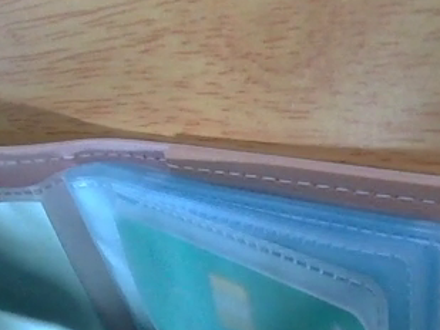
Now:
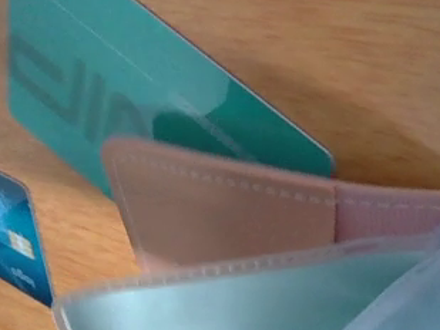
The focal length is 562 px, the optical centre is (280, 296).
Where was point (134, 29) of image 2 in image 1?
out of view
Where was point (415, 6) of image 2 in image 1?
out of view
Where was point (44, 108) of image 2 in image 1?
out of view
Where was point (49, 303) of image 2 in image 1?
out of view
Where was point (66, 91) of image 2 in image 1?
out of view
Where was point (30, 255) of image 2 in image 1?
out of view
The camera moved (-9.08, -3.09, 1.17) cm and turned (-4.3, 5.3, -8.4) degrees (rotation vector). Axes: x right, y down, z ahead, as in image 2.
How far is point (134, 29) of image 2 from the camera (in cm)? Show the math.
In image 1: out of view, so can't triangulate
Depth by eye ≈ 11.3 cm
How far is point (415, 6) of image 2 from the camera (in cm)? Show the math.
In image 1: out of view, so can't triangulate
Depth by eye ≈ 8.3 cm
